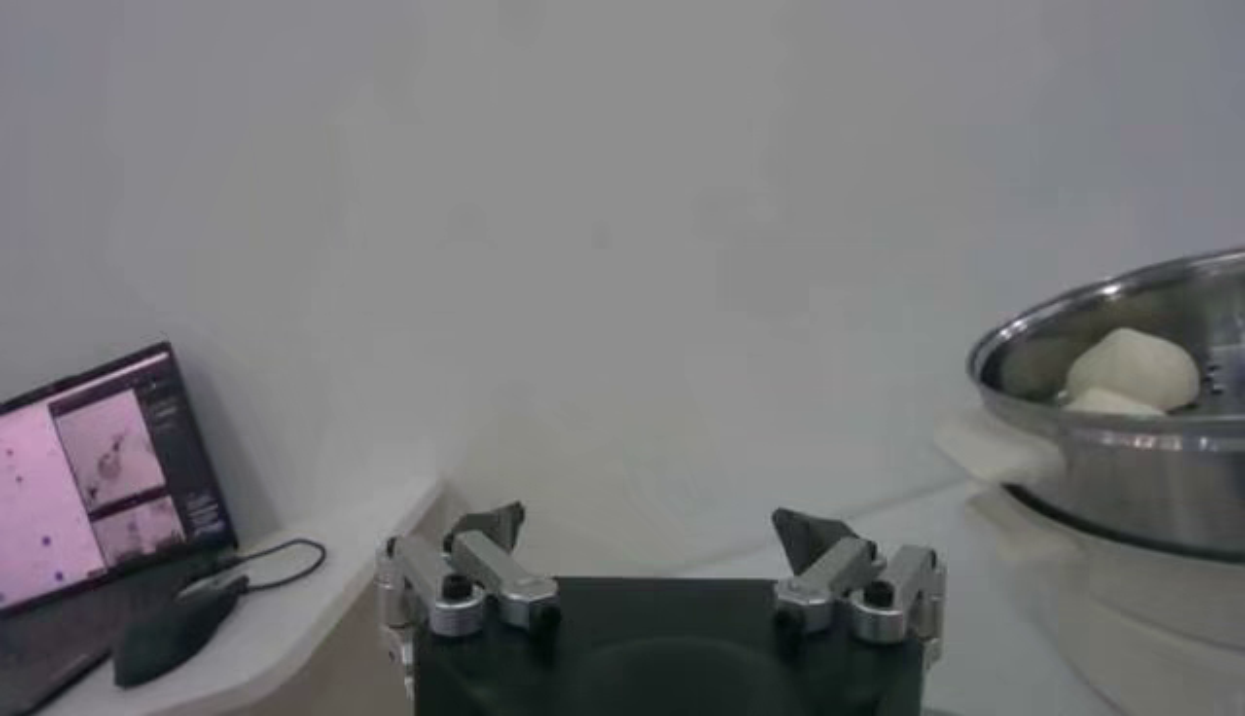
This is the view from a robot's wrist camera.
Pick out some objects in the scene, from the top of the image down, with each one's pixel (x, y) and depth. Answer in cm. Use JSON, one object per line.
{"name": "metal steamer pot", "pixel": [1175, 483], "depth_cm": 30.2}
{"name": "laptop", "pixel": [111, 502], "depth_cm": 73.0}
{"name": "black computer mouse", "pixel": [148, 648], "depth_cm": 47.9}

